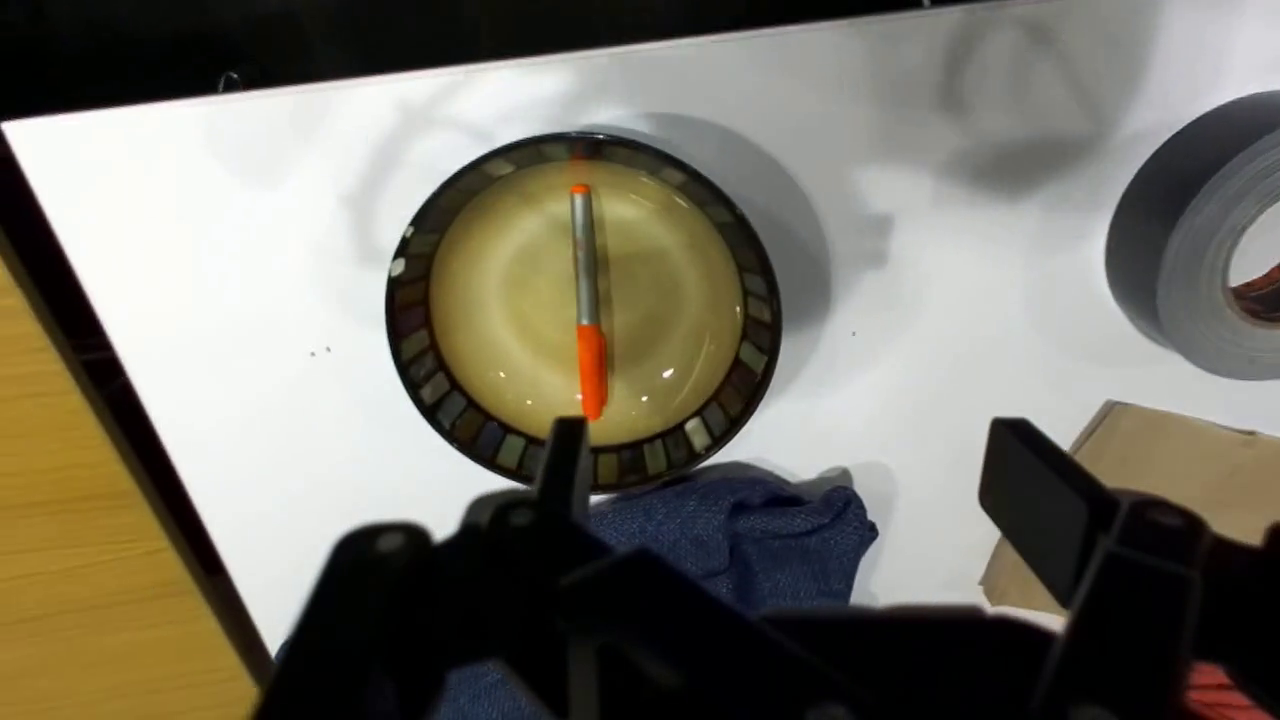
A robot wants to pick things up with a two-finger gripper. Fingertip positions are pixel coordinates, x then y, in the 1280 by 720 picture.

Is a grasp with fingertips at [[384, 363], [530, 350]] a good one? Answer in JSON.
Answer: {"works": true}

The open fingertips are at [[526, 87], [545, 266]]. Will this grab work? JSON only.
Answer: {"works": true}

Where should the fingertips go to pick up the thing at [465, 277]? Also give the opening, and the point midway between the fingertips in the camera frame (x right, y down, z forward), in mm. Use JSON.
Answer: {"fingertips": [[547, 296], [627, 295]], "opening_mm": 46, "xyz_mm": [-33, -38, 417]}

